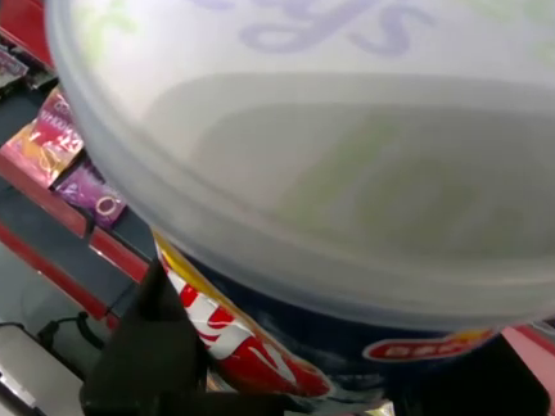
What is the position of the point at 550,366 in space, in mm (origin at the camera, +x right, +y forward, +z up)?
(155, 250, -91)

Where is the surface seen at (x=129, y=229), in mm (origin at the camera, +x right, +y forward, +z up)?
(-230, 641, -33)

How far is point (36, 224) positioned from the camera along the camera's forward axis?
3.291 feet

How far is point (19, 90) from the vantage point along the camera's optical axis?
71.7cm

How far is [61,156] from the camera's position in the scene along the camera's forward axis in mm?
661

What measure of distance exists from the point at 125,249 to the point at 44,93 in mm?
336

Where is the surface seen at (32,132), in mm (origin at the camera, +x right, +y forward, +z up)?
(-401, 671, 123)

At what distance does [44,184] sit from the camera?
65.3cm

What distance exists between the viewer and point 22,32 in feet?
0.948

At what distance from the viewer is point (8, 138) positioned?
67.7 cm

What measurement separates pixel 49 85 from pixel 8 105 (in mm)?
77

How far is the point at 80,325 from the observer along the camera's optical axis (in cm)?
98.5

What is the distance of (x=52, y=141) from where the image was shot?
2.173 feet

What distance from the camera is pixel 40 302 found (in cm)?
98.9
